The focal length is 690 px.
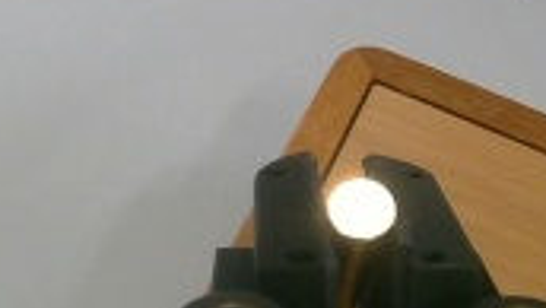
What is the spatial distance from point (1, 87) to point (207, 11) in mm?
65

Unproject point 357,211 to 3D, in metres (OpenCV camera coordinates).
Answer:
(0.012, 0.008, 0.100)

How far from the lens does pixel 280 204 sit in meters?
0.10

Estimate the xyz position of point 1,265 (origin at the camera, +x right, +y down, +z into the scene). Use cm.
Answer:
(-6.4, 2.6, 16.1)

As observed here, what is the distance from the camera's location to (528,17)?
0.768 ft

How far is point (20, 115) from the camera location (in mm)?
188

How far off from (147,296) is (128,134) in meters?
0.05

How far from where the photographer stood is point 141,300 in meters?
0.16

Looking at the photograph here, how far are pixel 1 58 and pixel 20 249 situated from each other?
6.3 centimetres

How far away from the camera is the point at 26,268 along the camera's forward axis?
0.530ft

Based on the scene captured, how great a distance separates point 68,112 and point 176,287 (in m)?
0.06

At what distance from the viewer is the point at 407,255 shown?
3.40 inches

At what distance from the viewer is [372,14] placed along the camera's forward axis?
22.6 cm

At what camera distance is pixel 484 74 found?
215 mm

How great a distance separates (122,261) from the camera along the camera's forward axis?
0.17 meters

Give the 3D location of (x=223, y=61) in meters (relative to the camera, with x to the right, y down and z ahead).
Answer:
(-0.014, -0.026, 0.207)
